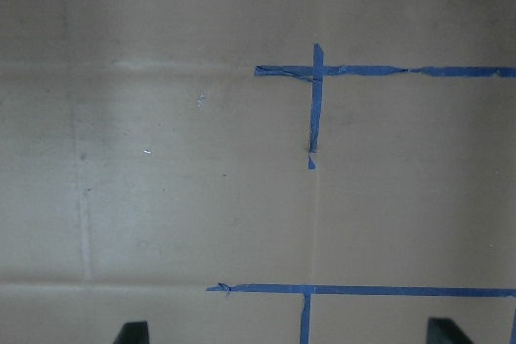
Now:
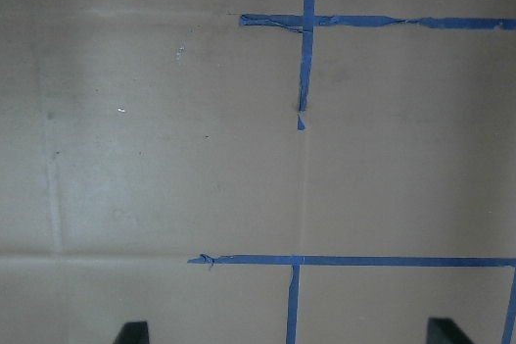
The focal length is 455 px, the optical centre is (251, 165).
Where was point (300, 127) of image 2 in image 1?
[310, 167]
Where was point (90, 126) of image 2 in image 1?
[119, 166]
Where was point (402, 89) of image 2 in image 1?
[406, 132]
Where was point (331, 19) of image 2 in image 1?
[339, 69]
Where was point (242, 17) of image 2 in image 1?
[257, 68]
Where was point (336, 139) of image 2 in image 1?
[344, 178]
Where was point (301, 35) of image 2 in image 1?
[311, 84]
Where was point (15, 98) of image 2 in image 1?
[51, 141]
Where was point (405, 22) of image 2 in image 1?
[408, 71]
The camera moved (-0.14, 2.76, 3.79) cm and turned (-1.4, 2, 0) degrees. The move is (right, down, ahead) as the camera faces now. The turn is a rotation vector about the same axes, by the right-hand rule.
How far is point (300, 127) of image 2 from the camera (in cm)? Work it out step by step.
Match in image 1: (310, 167)
Lens distortion: small
Without the rotation = (310, 167) rotated by (1.4, -2, 0) degrees = (294, 156)
Parallax in y = 156 - 127 = 29 px
Pixels from centre = 156 - 165 = -9 px
Depth = (focal length * move down - pixels from centre * move ahead) / parallax = (455 * 2.76 - (-9) * 3.79) / 29 = (1255.8 - (-34.11)) / 29 = 1289.91 / 29 = 44.5 cm
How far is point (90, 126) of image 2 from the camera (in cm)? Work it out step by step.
Match in image 1: (119, 166)
Lens distortion: small
Without the rotation = (119, 166) rotated by (1.4, -2, 0) degrees = (102, 155)
Parallax in y = 155 - 126 = 29 px
Pixels from centre = 155 - 165 = -10 px
Depth = (focal length * move down - pixels from centre * move ahead) / parallax = (455 * 2.76 - (-10) * 3.79) / 29 = (1255.8 - (-37.9)) / 29 = 1293.7 / 29 = 44.6 cm
